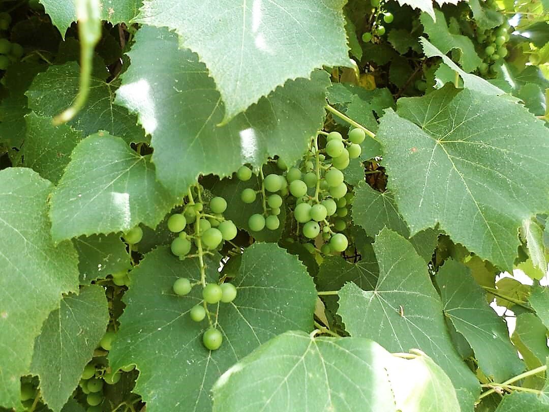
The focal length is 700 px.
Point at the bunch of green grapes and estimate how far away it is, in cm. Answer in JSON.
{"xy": [204, 241], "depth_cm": 47.9}
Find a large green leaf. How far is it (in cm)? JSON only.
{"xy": [202, 111], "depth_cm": 43.1}
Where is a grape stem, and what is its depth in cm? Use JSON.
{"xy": [349, 120], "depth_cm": 52.5}
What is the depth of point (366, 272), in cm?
59.6
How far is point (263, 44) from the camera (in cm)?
39.9
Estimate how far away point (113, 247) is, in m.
0.460
